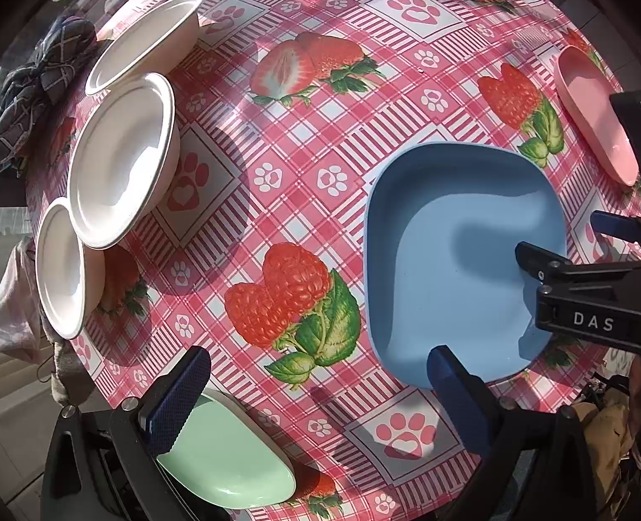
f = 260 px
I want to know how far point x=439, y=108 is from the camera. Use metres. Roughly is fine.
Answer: approximately 0.18 metres
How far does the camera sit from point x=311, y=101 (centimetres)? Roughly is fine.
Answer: approximately 20 centimetres
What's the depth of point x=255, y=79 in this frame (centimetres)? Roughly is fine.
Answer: approximately 21 centimetres
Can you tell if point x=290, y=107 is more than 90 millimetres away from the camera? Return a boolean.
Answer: true
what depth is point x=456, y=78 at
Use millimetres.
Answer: approximately 169 millimetres
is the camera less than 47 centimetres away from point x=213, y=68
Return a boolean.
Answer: true
